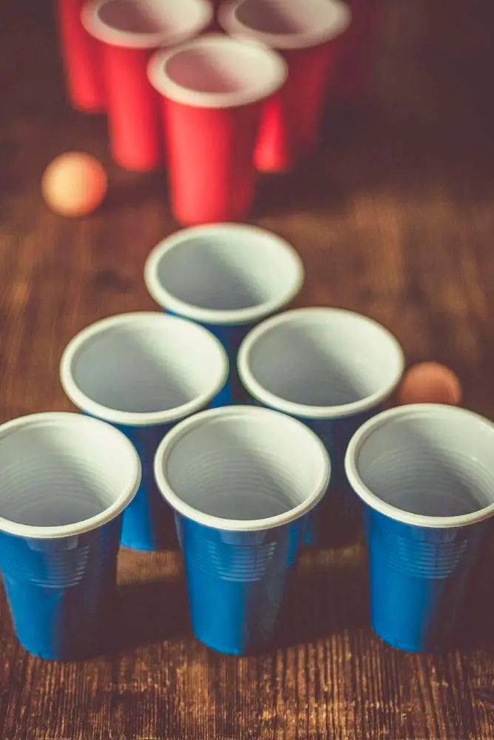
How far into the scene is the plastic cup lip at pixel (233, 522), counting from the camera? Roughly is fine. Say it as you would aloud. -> twenty-five inches
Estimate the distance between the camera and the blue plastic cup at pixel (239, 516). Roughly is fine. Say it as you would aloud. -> thirty inches
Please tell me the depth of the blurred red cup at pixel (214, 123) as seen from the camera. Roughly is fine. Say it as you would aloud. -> thirty-six inches
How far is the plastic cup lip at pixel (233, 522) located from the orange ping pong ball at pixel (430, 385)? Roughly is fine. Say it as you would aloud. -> eight inches
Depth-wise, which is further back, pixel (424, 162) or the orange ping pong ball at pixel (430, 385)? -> pixel (424, 162)
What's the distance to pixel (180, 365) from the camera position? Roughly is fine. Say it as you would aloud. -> thirty-one inches
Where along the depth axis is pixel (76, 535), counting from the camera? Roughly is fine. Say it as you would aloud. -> twenty-five inches
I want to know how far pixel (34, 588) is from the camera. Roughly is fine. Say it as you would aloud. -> twenty-six inches
